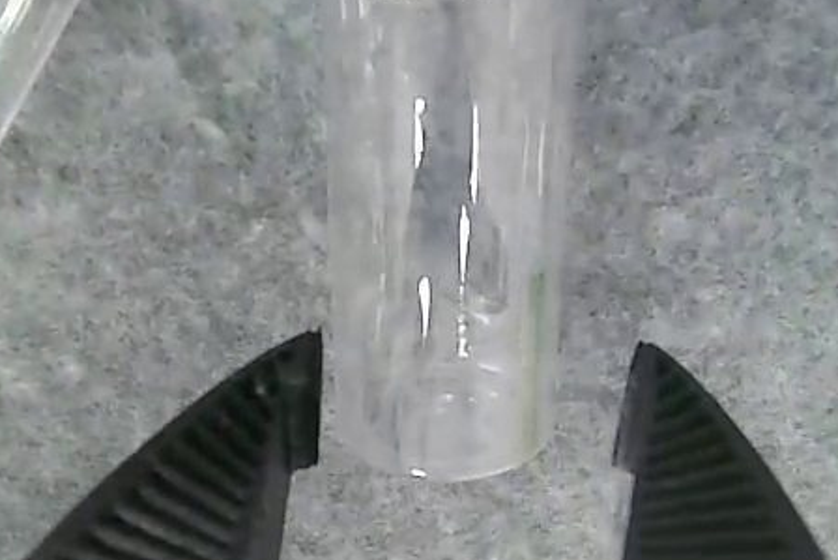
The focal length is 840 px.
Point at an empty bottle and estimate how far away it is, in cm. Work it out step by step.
Pixel: (451, 190)
Endpoints: (328, 131), (571, 131)
Apparent size = 571 − 328 = 243 px
Actual size ≈ 4.8 cm
Distance from the camera = focal length × actual size ÷ apparent size = 840 × 4.8 ÷ 243 = 16.6 cm
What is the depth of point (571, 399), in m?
0.189
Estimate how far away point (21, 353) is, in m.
0.181
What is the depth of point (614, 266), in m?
0.178
